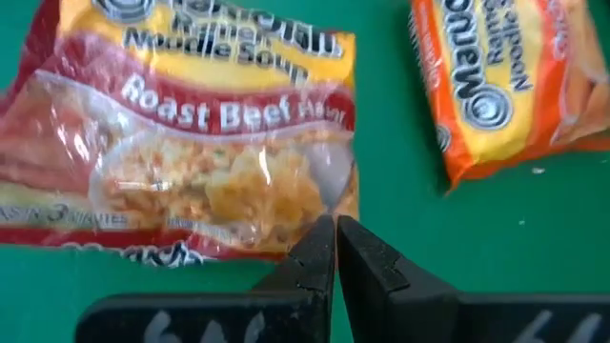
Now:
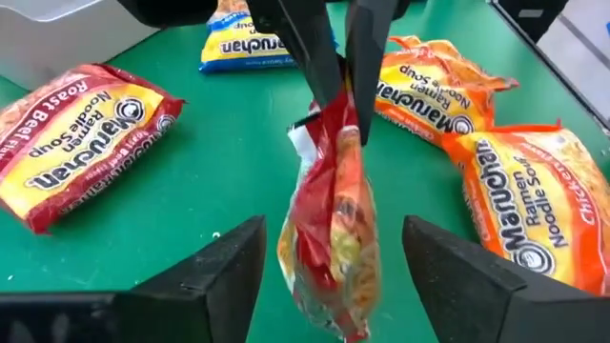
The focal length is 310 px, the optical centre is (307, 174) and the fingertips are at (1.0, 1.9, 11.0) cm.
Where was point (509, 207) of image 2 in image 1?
[468, 39]
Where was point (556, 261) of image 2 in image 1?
[513, 109]
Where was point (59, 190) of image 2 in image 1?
out of view
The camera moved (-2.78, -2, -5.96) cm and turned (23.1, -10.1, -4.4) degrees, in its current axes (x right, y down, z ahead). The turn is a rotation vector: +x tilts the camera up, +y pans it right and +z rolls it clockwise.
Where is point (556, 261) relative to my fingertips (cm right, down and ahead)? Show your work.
Same point in image 1: (513, 109)
Lens distortion: small
Corrected for the turn = (513, 109) rotated by (-23.1, 10.1, 4.4) degrees = (606, 257)
Disparity in x = 606 − 556 = 50 px
Pixels from centre = 606 − 307 = 299 px
Depth = (focal length × move right − pixels from centre × move ahead) ÷ disparity = (310 × (-2.78) − 299 × (-5.96)) ÷ 50 = (-861.8 − (-1782.04)) ÷ 50 = 920.24 ÷ 50 = 18.4 cm
Right of the camera ≈ 15.0 cm
Down from the camera ≈ 5.2 cm
From the fingertips = (right, down, depth) − fingertips = (15.0, 5.2, 18.4) − (1.0, 1.9, 11.0) = (14.0, 3.3, 7.4) cm
Would closing now pinch that exact spot? no
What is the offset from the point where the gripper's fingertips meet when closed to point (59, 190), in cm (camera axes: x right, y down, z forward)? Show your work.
Same point in image 1: out of view, so can't triangulate
Depth ≈ 19.8 cm
Right of the camera ≈ -16.1 cm
Down from the camera ≈ 1.0 cm
From the fingertips = (right, down, depth) − fingertips = (-16.1, 1.0, 19.8) − (1.0, 1.9, 11.0) = (-17.1, -0.9, 8.8) cm
Would closing now pinch that exact spot? no
